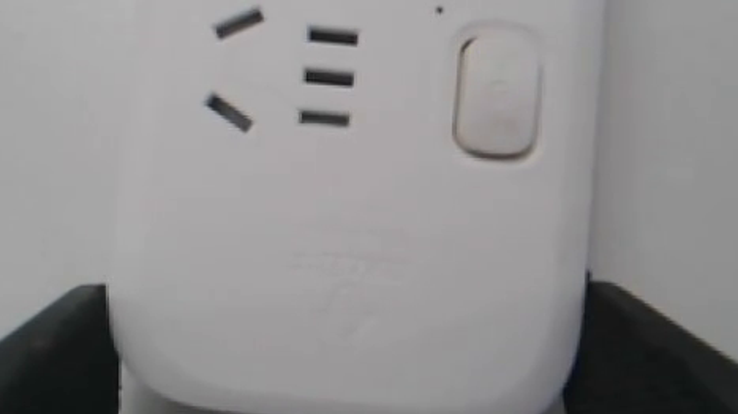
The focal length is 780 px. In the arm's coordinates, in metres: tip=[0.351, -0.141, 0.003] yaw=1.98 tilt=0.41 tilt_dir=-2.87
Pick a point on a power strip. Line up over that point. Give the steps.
Power strip: at (357, 191)
Where the gripper would land: (349, 371)
Error right in the picture ≈ 0.001 m
Error up in the picture ≈ 0.027 m
Picture right, in the arm's axes = (cos(yaw), sin(yaw)) = (cos(1.98), sin(1.98)) = (-0.398, 0.917)
Picture up, in the arm's axes = (-sin(yaw), cos(yaw)) = (-0.917, -0.398)
Move = error right × picture right + error up × picture up = 0.001 × (-0.398, 0.917) + 0.027 × (-0.917, -0.398) = (-0.025, -0.010) m
New position = tip + move = (0.351, -0.141) + (-0.025, -0.010) = (0.326, -0.151) m
Length of the move = √((-0.025)² + (-0.010)²) = 0.027 m
Already lined up (within 0.02 m)? 0.027 ≥ 0.02, so no
